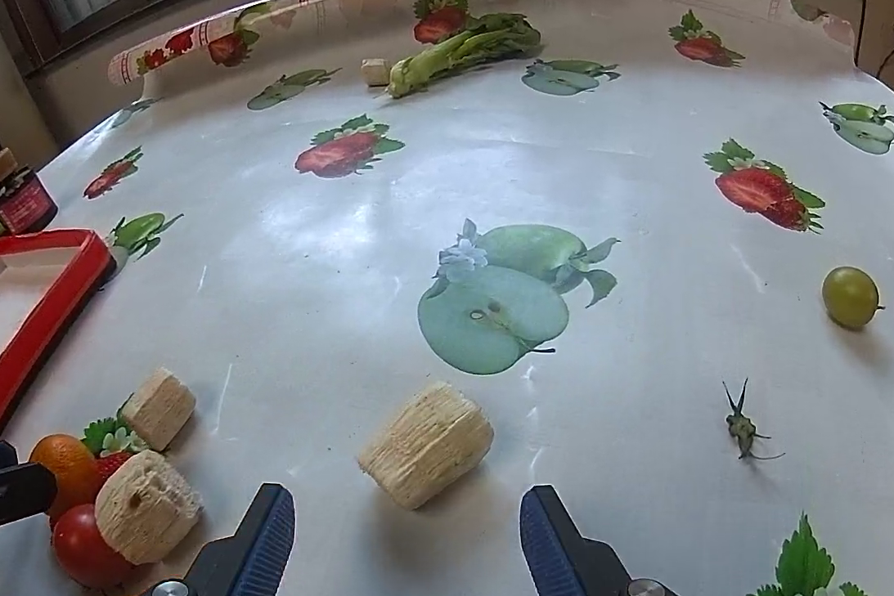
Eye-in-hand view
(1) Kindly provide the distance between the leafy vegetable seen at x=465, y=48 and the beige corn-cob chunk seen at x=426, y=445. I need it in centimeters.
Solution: approximately 36.5 cm
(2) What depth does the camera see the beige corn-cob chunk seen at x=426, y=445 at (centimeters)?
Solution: approximately 14.2 cm
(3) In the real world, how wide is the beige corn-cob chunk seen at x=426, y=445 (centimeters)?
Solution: approximately 3.7 cm
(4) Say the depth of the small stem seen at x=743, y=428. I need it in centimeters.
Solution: approximately 14.5 cm
